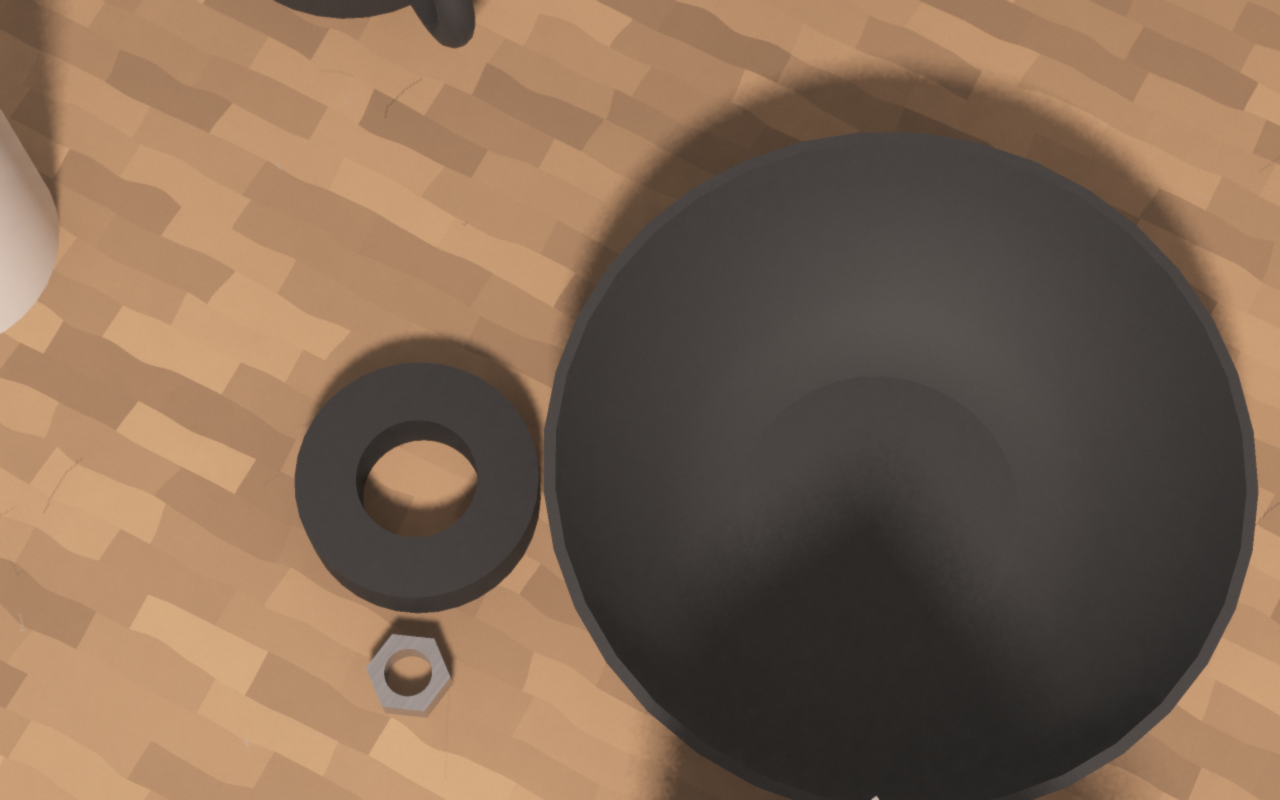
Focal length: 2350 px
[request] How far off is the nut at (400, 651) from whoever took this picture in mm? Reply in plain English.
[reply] I'd estimate 615 millimeters.
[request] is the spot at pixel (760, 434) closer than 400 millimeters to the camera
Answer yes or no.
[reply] No.
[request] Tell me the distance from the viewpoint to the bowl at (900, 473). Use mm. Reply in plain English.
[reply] Looks like 636 millimeters.
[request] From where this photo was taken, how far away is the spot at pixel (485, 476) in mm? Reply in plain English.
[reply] It's roughly 619 millimeters from the lens.
